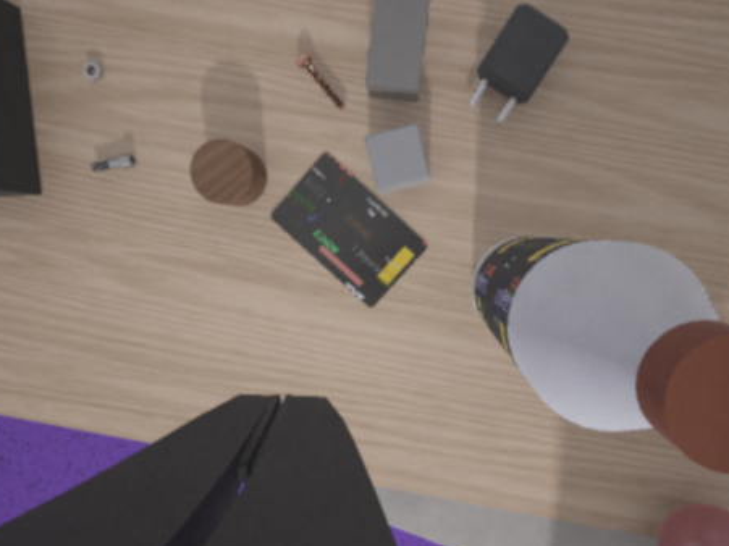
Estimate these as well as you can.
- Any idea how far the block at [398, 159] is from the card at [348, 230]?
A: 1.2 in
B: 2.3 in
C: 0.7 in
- B
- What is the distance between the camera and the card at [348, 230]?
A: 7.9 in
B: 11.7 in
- B
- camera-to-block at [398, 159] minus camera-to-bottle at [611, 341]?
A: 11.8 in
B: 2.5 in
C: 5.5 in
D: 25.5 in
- C
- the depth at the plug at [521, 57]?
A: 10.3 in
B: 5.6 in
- A
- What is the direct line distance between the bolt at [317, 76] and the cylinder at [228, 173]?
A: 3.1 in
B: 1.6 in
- A
